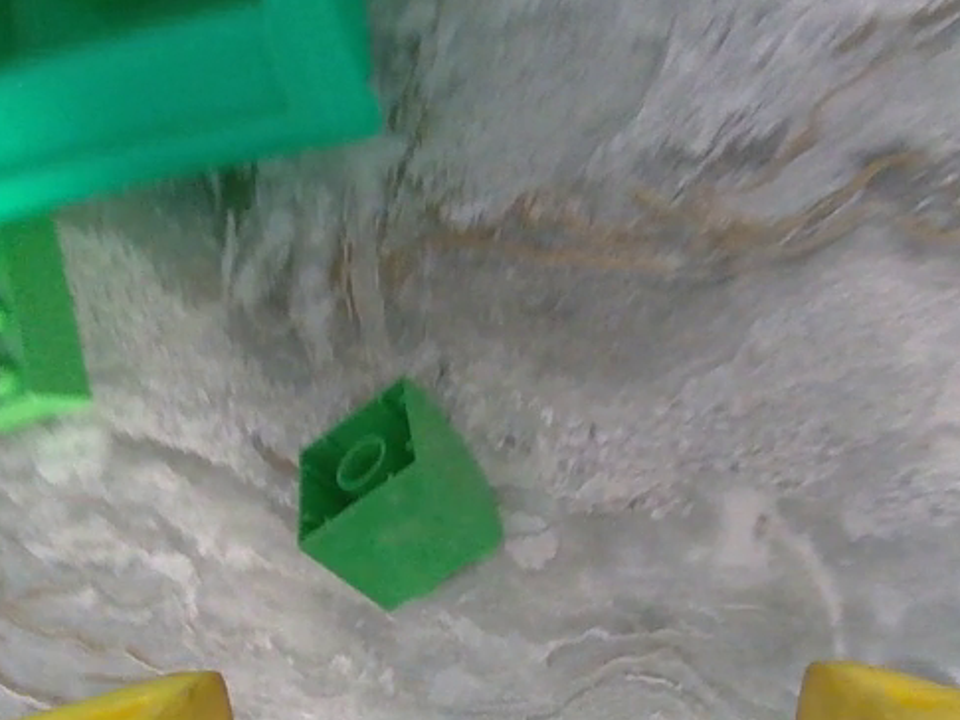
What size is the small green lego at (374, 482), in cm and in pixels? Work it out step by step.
Physical size ≈ 4.2 cm
Opposite edges: (334, 428), (445, 580)
Apparent size = √((445 − 334)² + (580 − 428)²) = 188 px
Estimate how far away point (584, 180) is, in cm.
17.3
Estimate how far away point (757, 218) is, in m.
0.163
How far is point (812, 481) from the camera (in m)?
0.159
